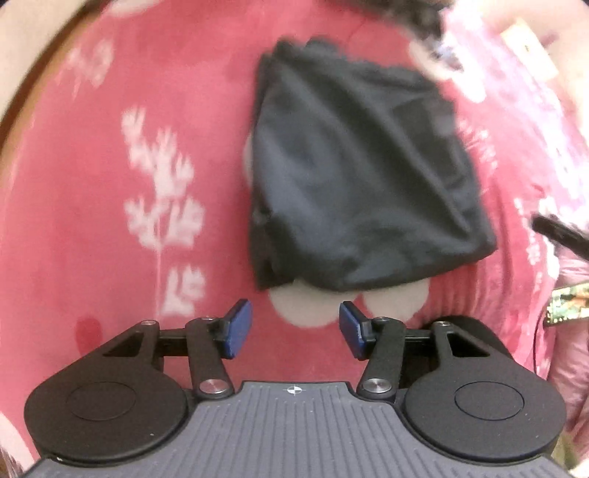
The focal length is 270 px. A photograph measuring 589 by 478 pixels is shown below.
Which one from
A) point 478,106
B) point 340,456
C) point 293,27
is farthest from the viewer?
point 478,106

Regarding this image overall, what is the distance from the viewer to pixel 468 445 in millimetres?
36

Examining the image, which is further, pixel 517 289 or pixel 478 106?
pixel 478 106

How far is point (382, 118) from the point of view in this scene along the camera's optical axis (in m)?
0.239

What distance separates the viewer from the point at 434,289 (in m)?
0.271

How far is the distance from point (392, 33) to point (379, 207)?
0.345 meters

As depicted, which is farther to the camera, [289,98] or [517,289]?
[517,289]

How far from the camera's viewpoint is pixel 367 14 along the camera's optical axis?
336mm

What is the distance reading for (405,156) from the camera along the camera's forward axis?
243 mm

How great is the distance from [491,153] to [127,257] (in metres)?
0.508

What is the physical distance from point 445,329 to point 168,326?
192mm

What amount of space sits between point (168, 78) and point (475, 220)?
1.218 ft

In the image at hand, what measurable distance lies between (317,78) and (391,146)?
0.098 metres

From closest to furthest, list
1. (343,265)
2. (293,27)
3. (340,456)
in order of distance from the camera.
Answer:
(340,456)
(343,265)
(293,27)

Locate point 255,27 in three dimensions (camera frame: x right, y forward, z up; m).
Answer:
(-0.051, 0.261, 0.264)

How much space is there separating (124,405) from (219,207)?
0.186 metres

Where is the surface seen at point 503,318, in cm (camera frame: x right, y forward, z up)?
(29.7, 30.4, -11.1)

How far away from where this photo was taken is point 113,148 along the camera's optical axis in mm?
196

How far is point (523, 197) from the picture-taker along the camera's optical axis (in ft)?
1.210

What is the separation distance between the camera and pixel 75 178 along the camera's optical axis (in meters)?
0.182

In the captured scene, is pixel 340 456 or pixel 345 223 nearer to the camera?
pixel 340 456

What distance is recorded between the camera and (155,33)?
0.225 meters

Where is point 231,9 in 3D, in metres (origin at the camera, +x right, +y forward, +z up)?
(-0.086, 0.258, 0.306)
